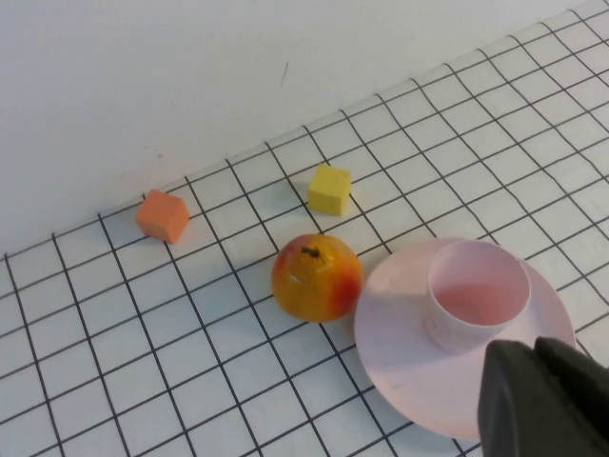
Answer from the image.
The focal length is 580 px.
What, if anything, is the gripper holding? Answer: The gripper does not appear to be holding anything.
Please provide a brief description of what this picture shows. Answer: The picture shows a pink cup on a pink plate, a round red and yellow fruit-like object, and one orange and one yellow block on a white surface with a black grid.
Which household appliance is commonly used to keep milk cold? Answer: A refrigerator
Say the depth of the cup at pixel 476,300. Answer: ~0.504 m
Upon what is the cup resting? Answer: The cup is resting on a pink plate.
